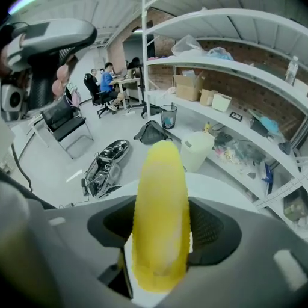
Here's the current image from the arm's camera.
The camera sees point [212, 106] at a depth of 655 millimeters.
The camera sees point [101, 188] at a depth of 818 millimeters.
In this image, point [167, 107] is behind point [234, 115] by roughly 562 millimeters.
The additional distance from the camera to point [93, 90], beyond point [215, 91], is 1413 millimeters.
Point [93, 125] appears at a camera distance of 1851 millimeters.
